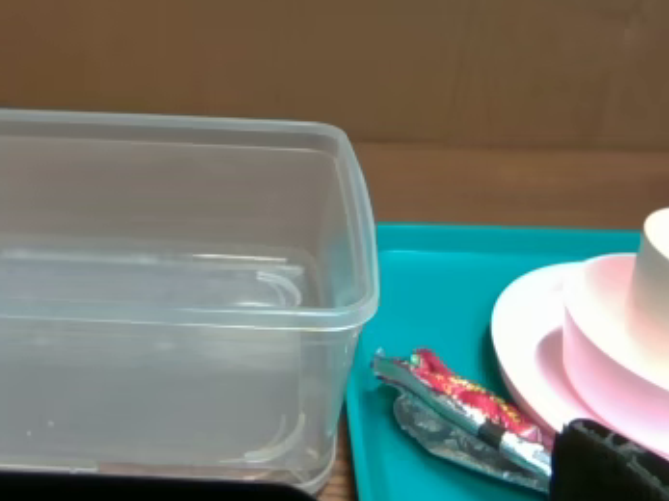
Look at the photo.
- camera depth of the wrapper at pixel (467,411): 278mm
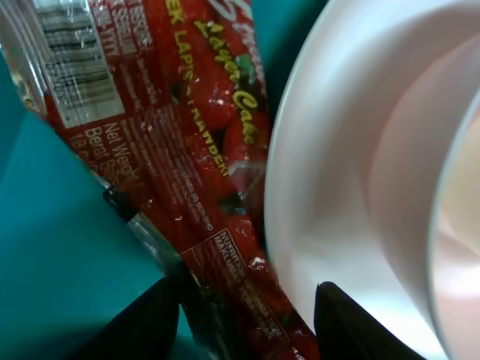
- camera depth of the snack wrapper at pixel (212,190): 91mm
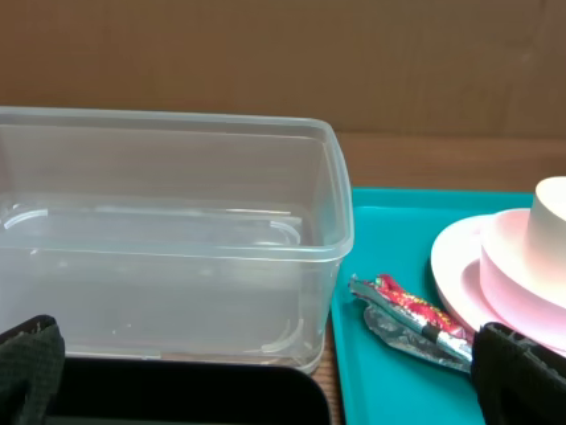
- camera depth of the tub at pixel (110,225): 403mm
